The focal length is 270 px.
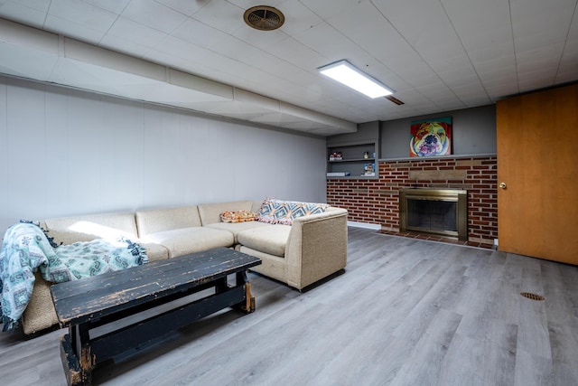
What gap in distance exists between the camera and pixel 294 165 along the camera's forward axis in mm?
5762

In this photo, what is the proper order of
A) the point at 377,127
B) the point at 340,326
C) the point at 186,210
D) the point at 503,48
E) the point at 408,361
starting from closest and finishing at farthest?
the point at 408,361, the point at 340,326, the point at 503,48, the point at 186,210, the point at 377,127

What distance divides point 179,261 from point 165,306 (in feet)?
1.72

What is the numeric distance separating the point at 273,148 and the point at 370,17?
3.44m

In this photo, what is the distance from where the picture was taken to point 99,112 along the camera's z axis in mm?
3123

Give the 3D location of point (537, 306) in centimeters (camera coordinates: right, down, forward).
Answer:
(214, 98, 233)

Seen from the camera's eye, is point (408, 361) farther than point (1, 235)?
No

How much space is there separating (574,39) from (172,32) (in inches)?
133

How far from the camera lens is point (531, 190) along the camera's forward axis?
3.67m

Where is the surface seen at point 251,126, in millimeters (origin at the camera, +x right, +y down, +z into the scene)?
(-669, -1194, 4832)

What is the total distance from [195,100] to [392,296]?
3.16 metres

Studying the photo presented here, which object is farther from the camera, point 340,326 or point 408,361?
point 340,326

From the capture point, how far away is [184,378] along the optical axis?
1.54 meters

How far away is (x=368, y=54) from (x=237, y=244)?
8.36 ft

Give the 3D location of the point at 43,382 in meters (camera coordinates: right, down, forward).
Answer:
(-1.37, 1.06, 1.51)

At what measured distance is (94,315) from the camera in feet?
4.67

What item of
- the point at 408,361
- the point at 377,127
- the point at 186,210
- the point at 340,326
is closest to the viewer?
the point at 408,361

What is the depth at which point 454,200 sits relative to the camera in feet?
15.6

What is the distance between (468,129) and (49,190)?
601 centimetres

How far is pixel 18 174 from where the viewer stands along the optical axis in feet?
8.60

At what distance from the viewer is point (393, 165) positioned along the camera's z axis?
18.1 ft

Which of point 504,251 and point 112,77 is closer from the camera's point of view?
point 112,77

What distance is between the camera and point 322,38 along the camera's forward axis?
7.43 feet
